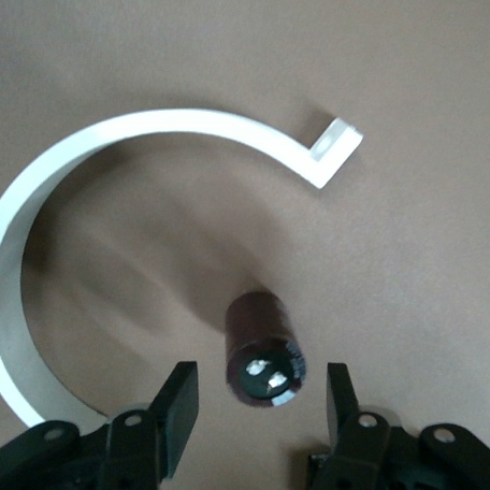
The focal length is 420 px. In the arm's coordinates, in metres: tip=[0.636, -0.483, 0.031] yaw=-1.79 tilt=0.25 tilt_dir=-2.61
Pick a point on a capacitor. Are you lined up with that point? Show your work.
Capacitor: at (265, 361)
Where the gripper would land: (252, 353)
Offset right in the image ≈ 0.001 m
Offset up in the image ≈ 0.024 m
Image right, in the arm's axes = (cos(yaw), sin(yaw)) = (cos(-1.79), sin(-1.79)) = (-0.217, -0.976)
Image up, in the arm's axes = (-sin(yaw), cos(yaw)) = (0.976, -0.217)
Move = offset right · image right + offset up · image up = 0.001 · (-0.217, -0.976) + 0.024 · (0.976, -0.217) = (0.023, -0.006) m
New position = tip + move = (0.636, -0.483) + (0.023, -0.006) = (0.659, -0.489) m
Length of the move = √(0.023² + (-0.006)²) = 0.024 m
Lined up (within 0.02 m)? 0.024 ≥ 0.02, so no
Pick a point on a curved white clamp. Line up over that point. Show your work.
Curved white clamp: at (31, 390)
Where the gripper would land: (252, 353)
Offset right in the image ≈ -0.092 m
Offset up in the image ≈ 0.002 m
Image right, in the arm's axes = (cos(yaw), sin(yaw)) = (cos(-1.79), sin(-1.79)) = (-0.217, -0.976)
Image up, in the arm's axes = (-sin(yaw), cos(yaw)) = (0.976, -0.217)
Move = offset right · image right + offset up · image up = -0.092 · (-0.217, -0.976) + 0.002 · (0.976, -0.217) = (0.022, 0.089) m
New position = tip + move = (0.636, -0.483) + (0.022, 0.089) = (0.658, -0.394) m
Length of the move = √(0.022² + 0.089²) = 0.092 m
Lined up before the move (within 0.02 m)? 0.092 ≥ 0.02, so no
